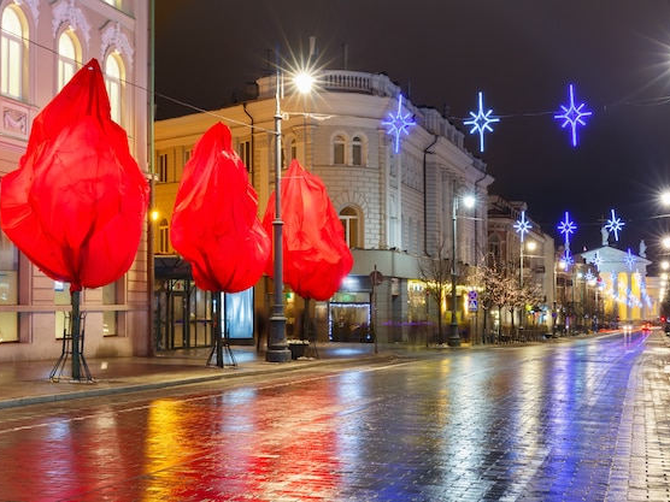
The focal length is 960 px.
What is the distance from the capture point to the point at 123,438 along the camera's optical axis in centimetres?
1230

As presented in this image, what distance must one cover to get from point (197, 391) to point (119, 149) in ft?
18.0

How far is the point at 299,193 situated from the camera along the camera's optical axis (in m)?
31.7

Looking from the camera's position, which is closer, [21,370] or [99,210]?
[99,210]

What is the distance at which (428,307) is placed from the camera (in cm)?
6340

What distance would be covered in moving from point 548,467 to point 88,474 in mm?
4840

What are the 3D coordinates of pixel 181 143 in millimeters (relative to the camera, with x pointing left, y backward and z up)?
(9250, -57377, 6457)

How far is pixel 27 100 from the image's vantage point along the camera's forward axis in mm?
28095

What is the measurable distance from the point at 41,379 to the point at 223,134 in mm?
8569

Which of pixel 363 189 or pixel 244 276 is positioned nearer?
pixel 244 276

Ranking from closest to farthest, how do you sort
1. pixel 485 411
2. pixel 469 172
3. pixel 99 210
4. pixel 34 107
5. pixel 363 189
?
pixel 485 411 < pixel 99 210 < pixel 34 107 < pixel 363 189 < pixel 469 172

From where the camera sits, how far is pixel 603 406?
683 inches

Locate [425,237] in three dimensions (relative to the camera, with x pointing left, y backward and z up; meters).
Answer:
(-5.83, -61.31, 0.85)

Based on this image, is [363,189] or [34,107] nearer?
[34,107]

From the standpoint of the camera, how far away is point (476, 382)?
74.3 feet

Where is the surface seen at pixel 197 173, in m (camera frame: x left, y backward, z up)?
(3.72, -25.72, 2.08)

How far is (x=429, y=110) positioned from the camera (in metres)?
60.7

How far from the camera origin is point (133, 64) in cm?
3337

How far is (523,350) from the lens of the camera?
48011 mm

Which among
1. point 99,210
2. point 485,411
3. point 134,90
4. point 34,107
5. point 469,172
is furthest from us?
point 469,172

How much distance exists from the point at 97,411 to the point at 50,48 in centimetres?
1647

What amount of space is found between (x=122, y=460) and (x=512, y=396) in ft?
33.1

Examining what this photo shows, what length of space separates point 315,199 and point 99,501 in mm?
23816
